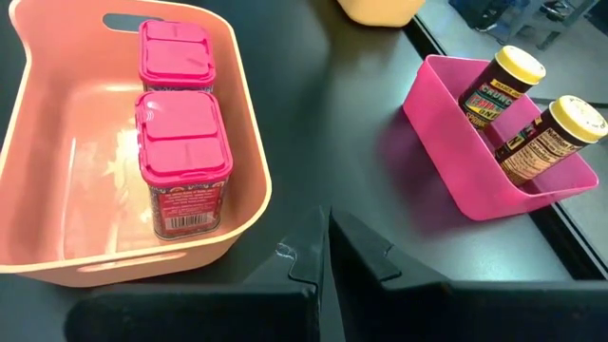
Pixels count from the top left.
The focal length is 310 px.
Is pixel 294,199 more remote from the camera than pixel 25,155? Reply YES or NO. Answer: YES
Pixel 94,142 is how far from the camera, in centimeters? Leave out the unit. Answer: 24
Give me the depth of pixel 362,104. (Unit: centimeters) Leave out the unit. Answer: 37
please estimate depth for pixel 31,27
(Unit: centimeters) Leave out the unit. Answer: 21
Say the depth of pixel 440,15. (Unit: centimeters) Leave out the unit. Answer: 276
